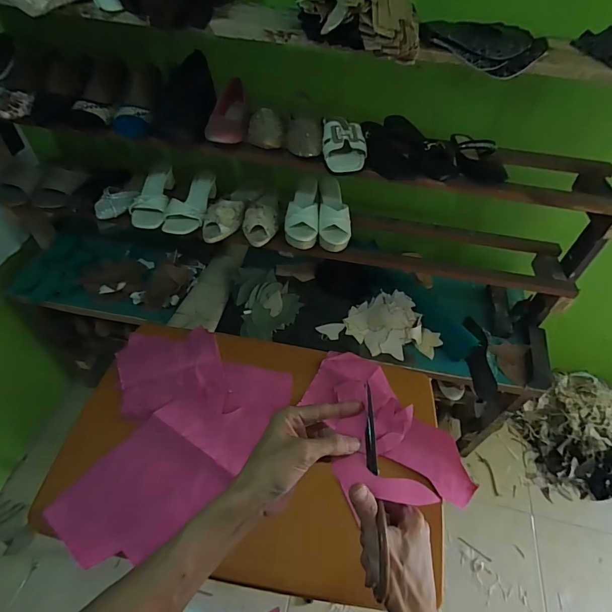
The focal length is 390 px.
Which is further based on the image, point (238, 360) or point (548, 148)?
point (548, 148)

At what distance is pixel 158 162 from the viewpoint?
1.14m

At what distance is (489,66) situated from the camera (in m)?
0.61

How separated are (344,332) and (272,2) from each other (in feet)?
2.78

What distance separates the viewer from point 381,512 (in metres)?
0.37

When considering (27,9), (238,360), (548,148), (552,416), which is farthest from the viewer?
(552,416)

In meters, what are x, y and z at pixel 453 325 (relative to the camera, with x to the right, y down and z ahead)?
(0.438, 0.059, 1.148)

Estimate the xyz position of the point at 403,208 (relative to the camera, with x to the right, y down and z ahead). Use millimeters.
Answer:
(345, -345, 1367)

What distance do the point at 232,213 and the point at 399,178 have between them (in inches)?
16.25

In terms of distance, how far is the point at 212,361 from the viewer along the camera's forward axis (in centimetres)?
91.1

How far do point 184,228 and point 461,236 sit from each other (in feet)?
2.53

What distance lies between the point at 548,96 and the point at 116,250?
139.6 centimetres

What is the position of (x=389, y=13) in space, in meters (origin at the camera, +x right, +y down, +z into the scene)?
(0.128, -0.448, 0.593)

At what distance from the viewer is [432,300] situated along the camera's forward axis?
4.008ft

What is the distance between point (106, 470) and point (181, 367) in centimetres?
24.9

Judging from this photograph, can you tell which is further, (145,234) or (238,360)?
(145,234)

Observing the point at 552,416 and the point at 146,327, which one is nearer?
the point at 146,327

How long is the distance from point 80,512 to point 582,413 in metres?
1.84

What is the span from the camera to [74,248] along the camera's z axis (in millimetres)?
1307

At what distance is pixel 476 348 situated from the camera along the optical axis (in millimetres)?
1099

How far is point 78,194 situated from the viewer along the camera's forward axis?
1035 millimetres

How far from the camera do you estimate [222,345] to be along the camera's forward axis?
0.95 metres

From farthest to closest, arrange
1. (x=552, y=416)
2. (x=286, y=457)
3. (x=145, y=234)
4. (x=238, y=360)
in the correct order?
1. (x=552, y=416)
2. (x=145, y=234)
3. (x=238, y=360)
4. (x=286, y=457)
